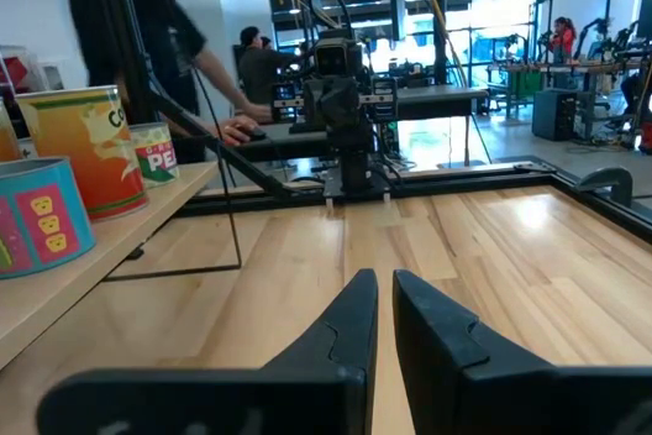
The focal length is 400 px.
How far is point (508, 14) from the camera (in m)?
5.36
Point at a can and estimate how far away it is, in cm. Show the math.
Position in the image: (77, 125)
Opposite edges: (66, 91), (101, 217)
Apparent size = √((101 - 66)² + (217 - 91)²) = 131 px
Real size ≈ 9.4 cm
Depth = focal length × real size / apparent size = 400 × 9.4 / 131 = 28.7 cm
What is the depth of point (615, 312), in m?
0.39
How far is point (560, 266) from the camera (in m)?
0.48
